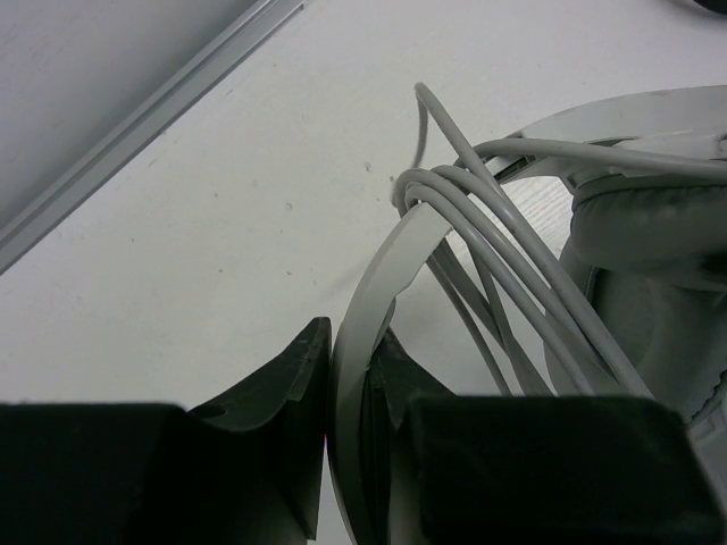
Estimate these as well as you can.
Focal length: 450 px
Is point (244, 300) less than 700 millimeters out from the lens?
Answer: yes
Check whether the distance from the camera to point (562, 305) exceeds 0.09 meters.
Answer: yes
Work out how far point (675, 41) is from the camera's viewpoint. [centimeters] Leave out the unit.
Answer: 41.2
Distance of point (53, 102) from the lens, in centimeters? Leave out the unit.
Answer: 45.5
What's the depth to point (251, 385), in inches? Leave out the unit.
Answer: 3.5
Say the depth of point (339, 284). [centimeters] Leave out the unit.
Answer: 44.1
